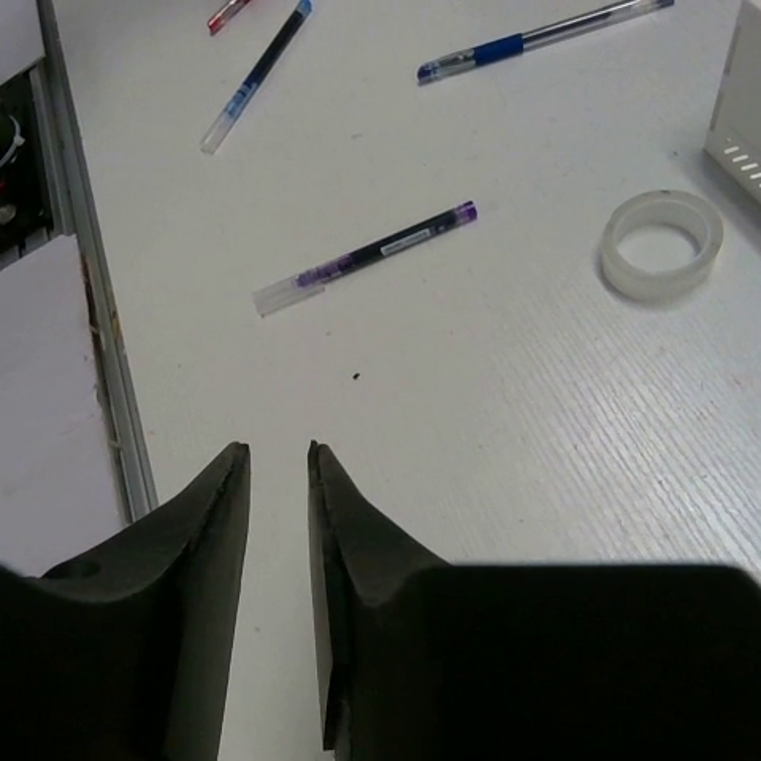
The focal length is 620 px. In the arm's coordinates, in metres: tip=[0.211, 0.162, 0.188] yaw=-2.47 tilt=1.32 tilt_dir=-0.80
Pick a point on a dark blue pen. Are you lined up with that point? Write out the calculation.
Dark blue pen: pixel (485, 54)
Where the gripper would land if lowered straight down: (425, 561)
Error right in the picture ≈ 0.065 m
Error up in the picture ≈ 0.305 m
Picture right, in the arm's axes = (cos(yaw), sin(yaw)) = (cos(-2.47), sin(-2.47)) = (-0.783, -0.622)
Picture up, in the arm's axes = (-sin(yaw), cos(yaw)) = (0.622, -0.783)
Move = error right · picture right + error up · picture up = 0.065 · (-0.783, -0.622) + 0.305 · (0.622, -0.783) = (0.139, -0.279) m
New position = tip + move = (0.211, 0.162) + (0.139, -0.279) = (0.350, -0.117) m
Distance to move = √(0.139² + (-0.279)²) = 0.312 m
Lined up (within 0.02 m)? 0.312 ≥ 0.02, so no
